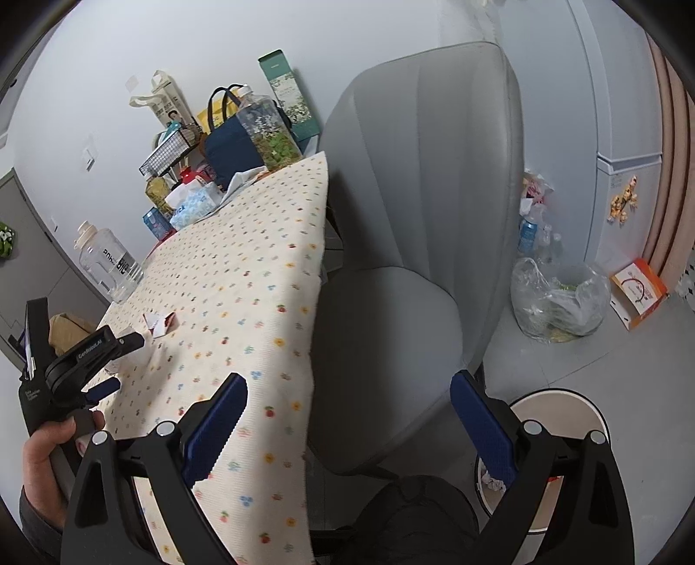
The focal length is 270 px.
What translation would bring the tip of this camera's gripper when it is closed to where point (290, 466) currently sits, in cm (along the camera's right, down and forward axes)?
(-3.9, 7.7, 2.1)

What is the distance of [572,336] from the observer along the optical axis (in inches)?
26.36

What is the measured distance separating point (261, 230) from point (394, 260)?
368mm

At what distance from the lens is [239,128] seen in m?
0.53

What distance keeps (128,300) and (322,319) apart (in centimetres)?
47.7

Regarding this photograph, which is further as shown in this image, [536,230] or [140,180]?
[140,180]

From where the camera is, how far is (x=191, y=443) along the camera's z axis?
0.06 metres

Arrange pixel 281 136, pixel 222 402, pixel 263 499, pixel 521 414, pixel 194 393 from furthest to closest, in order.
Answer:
pixel 281 136 → pixel 521 414 → pixel 194 393 → pixel 263 499 → pixel 222 402

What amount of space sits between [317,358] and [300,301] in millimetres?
329

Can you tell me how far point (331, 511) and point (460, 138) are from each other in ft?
3.24

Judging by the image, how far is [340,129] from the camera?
48.6 centimetres

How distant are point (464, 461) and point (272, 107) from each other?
1.05 m

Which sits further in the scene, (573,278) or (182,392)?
(573,278)

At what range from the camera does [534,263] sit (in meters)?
0.66

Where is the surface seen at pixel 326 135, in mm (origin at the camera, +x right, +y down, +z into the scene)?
(-45, -355, 508)

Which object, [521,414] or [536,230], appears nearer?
[521,414]

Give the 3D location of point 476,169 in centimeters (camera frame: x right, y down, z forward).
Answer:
(15.4, -15.4, 26.5)

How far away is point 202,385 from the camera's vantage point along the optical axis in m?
0.18

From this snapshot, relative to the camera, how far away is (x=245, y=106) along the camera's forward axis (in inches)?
17.14

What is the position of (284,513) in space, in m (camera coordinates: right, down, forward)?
(-0.040, 0.136, 0.124)

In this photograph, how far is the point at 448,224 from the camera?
1.340 feet

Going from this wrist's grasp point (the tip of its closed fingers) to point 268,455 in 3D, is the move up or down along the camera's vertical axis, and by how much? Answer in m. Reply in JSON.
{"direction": "down", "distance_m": 0.062}

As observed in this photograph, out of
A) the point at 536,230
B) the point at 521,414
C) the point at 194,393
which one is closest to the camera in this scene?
the point at 194,393

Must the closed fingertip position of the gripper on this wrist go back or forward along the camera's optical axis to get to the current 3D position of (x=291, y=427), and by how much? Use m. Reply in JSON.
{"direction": "forward", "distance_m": 0.038}

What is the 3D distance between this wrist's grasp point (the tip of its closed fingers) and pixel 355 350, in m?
0.39

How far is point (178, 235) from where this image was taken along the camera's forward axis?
56.2 centimetres

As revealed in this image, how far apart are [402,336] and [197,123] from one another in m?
1.06
